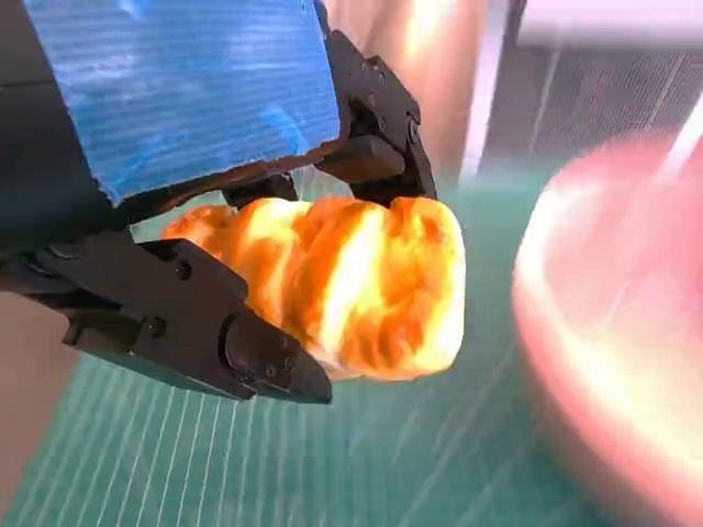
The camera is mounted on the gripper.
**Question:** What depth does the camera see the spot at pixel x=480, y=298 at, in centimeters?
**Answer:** Depth: 29.5 cm.

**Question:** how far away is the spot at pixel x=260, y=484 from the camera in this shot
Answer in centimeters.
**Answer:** I'd say 21.6 cm.

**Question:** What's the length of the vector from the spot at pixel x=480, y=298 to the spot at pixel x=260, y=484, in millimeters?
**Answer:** approx 179 mm

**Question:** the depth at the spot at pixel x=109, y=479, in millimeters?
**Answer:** I'd say 220 mm.

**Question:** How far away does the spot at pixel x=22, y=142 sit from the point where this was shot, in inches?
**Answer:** I'd estimate 1.9 in.

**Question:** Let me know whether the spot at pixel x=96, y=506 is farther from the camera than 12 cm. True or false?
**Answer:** True.

